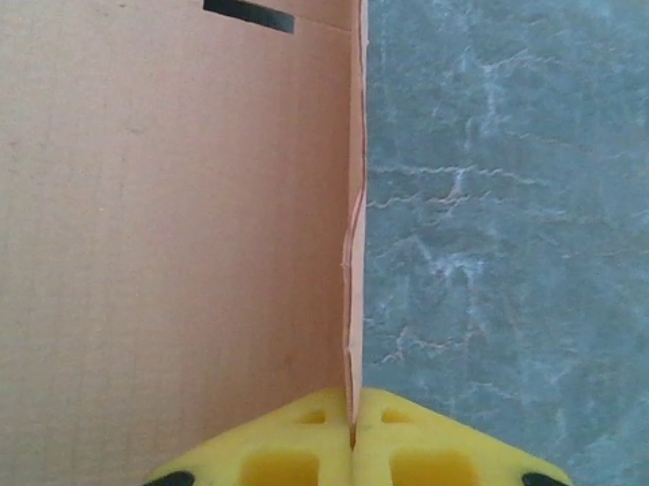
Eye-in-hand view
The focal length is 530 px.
Hey, which is nearer the camera, pixel (50, 370) or pixel (442, 275)? Tell me briefly. -> Pixel (50, 370).
does the camera sit more than 0.04 meters from pixel (14, 120) -> yes
distance camera pixel (8, 249)
Report lengths in m. Answer in a sentence. -> That's 0.095 meters.
